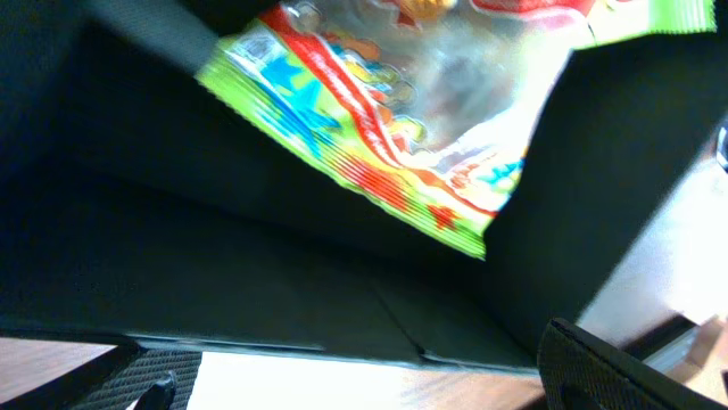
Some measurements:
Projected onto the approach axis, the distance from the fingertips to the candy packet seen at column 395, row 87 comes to 6.8cm.
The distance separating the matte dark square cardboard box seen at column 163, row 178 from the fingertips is 9.6cm.
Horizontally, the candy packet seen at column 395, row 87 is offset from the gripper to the right.
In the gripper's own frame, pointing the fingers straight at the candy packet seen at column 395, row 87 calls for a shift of 1.1cm to the right and 5.2cm up.
